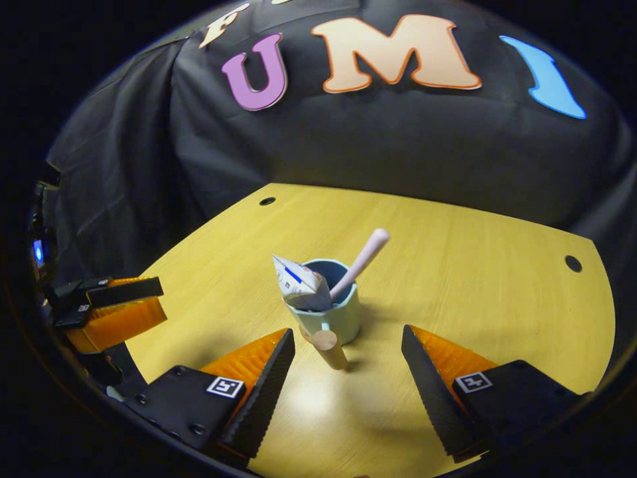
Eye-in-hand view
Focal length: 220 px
Question: Depth to pixel (x=438, y=95), please. Use centimetres.
Answer: 31.6 cm

Question: Depth comparison between pixel (x=448, y=174) and pixel (x=369, y=284): which is farther?
Answer: Pixel (x=448, y=174)

Question: Estimate depth: pixel (x=363, y=374). Use centimetres.
Answer: 16.6 cm

Question: Camera-to-pixel (x=407, y=221) range? Use centimetres.
Answer: 37.4 cm

